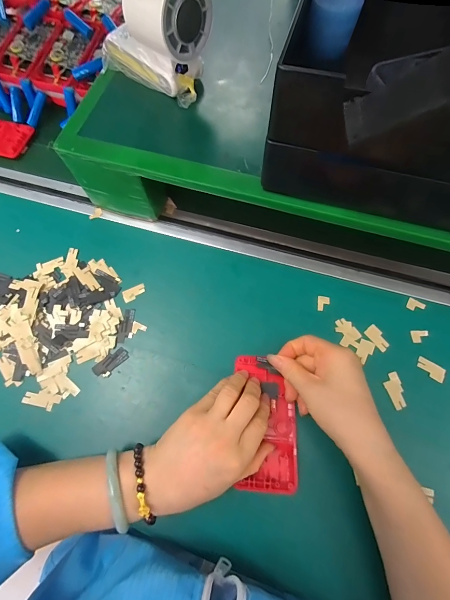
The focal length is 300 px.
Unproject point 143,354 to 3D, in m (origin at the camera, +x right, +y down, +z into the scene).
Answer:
(-0.092, 0.061, 0.339)

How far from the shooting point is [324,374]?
0.904 ft

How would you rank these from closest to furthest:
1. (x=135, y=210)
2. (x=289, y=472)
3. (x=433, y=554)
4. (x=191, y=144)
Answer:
(x=433, y=554) < (x=289, y=472) < (x=191, y=144) < (x=135, y=210)

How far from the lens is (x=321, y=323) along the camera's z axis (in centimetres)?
34.7

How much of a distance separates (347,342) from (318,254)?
0.110 meters

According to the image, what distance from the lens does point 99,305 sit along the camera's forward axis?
1.156 ft

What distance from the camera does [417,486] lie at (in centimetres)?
24.4

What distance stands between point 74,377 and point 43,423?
0.052 meters

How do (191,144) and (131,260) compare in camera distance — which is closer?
(191,144)

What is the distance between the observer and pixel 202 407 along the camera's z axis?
27.6cm

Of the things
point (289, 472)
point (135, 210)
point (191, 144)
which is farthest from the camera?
point (135, 210)

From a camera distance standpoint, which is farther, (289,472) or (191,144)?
(191,144)

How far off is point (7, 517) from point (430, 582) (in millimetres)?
325

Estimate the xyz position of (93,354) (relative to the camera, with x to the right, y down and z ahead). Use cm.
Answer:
(-14.8, 6.1, 33.5)

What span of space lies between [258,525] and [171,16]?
46.5 centimetres

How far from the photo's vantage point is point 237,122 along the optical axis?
32.7cm

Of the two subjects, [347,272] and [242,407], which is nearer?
[242,407]

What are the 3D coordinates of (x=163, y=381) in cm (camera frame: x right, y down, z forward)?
(-6.8, 8.8, 33.0)

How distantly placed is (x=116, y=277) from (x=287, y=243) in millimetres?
217

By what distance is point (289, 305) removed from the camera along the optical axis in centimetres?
35.3

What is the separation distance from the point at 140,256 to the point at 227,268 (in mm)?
111

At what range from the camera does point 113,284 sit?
360mm

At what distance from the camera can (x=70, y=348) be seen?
13.19 inches
